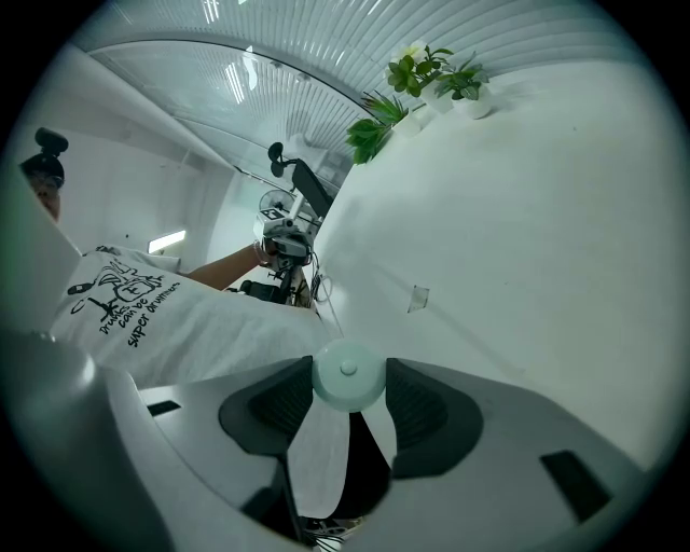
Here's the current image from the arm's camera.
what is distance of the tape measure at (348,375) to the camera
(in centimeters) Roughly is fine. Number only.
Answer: 10
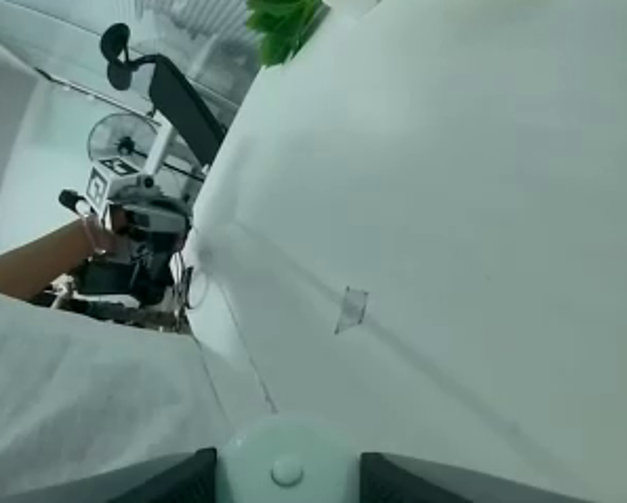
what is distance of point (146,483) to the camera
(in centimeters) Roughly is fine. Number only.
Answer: 6
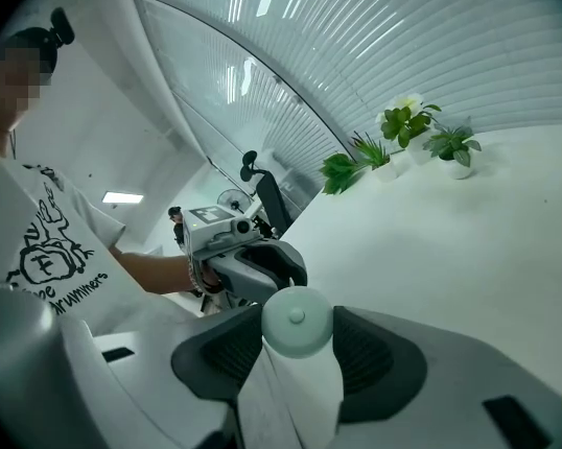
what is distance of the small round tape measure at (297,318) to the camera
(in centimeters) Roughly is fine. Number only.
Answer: 10
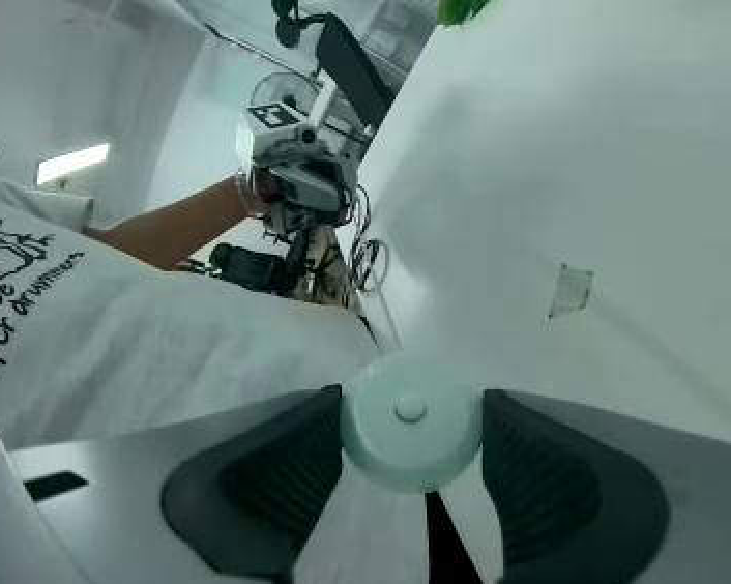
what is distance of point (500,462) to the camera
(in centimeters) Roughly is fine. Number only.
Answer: 9
